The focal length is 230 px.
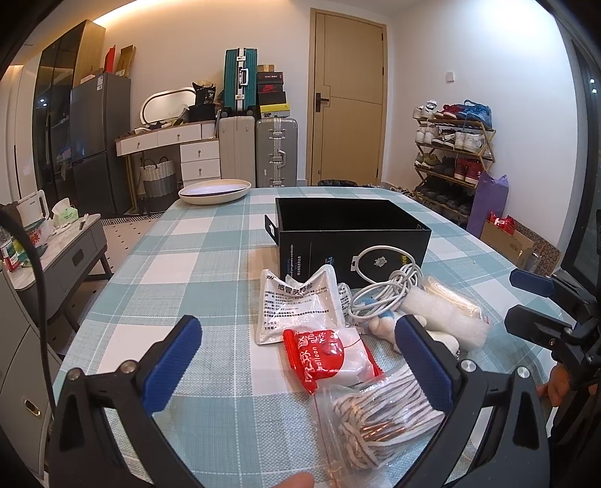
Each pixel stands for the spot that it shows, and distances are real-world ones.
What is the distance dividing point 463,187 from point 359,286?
1.723 m

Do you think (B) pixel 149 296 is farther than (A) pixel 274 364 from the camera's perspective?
Yes

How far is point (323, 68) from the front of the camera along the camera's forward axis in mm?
1861

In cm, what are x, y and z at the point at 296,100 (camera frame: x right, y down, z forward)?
(-3.0, -153.5, 200.7)

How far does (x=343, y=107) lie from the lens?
6.984 feet

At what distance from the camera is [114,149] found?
1.422 meters

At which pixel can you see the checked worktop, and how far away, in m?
[195, 240], 0.353 m

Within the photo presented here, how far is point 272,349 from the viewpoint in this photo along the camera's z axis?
182mm

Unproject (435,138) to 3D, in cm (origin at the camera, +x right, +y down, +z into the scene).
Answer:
(101.3, -83.2, 135.5)

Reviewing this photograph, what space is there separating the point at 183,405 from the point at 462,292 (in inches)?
13.01

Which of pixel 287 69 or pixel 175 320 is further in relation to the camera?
pixel 287 69

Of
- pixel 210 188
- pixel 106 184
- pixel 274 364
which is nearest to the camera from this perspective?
pixel 274 364

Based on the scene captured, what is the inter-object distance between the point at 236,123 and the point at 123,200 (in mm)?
1301

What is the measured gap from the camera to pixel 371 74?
1.953 meters

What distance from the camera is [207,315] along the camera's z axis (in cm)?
21.1

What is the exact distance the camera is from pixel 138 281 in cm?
24.7

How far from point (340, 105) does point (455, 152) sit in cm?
140.2

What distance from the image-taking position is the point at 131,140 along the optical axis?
56.15 inches
